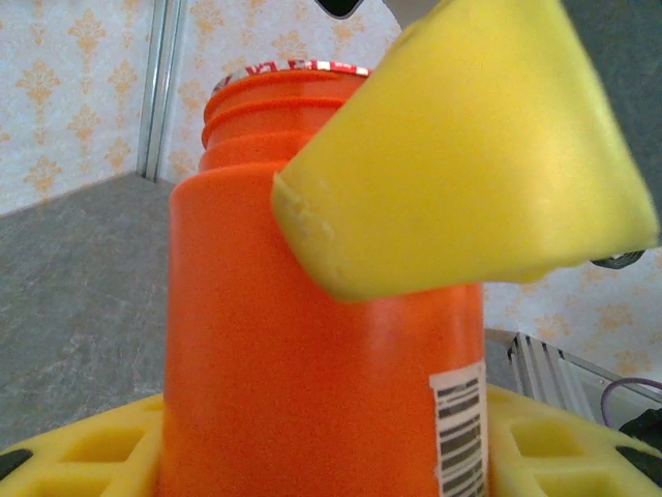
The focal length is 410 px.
Q1. Check whether the distance from the camera to pixel <569, 206> is below 24 mm.
A1. No

Q2. Which object has the greater depth, the bottle at <310, 392> or pixel <100, 109>? Answer in a sentence.
A2. Pixel <100, 109> is further.

Q3. Pick the farther one: pixel <28, 380> or pixel <302, 368>. Answer in a sentence.
A3. Pixel <28, 380> is deeper.

Q4. I'd like to know which is nearer the camera: pixel <122, 225> or pixel <544, 333>. Answer in a sentence.
A4. Pixel <122, 225> is in front.

Q5. Tell me the distance between the camera and pixel <166, 213>. No need to be exact. Tell me briefly.
A5. Roughly 646 mm.

Q6. How much distance lies between pixel <122, 225> and the bottle at <310, 392>, point to point? No need to be exact. Tell me briefly.
A6. Just about 612 mm.

